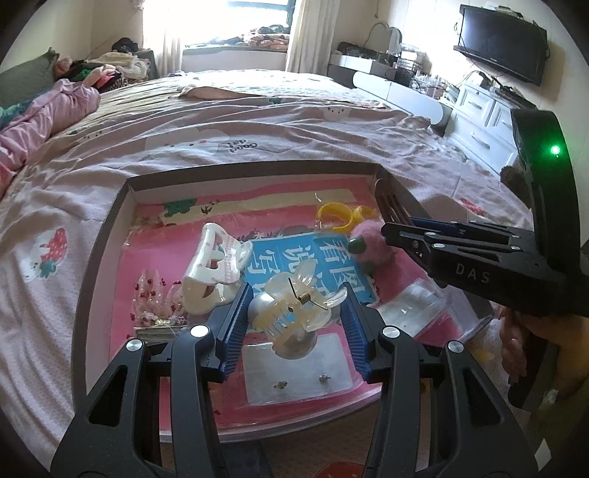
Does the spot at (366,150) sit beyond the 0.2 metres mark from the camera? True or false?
true
